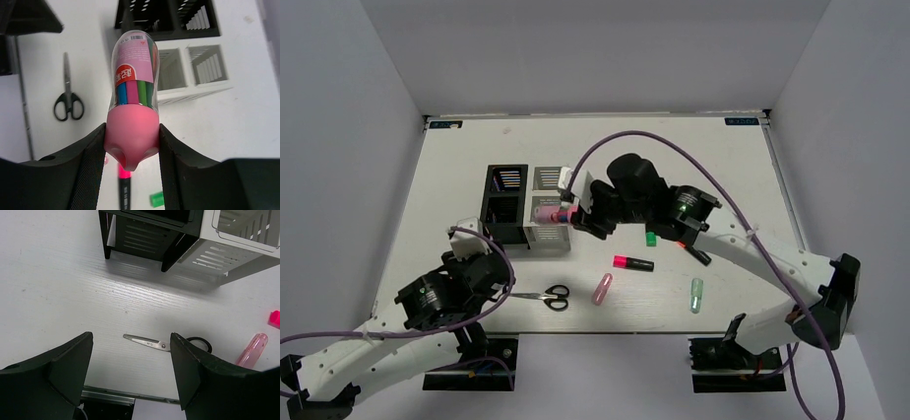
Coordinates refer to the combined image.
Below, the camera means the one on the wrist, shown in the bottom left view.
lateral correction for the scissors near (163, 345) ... right
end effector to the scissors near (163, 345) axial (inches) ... 2.7
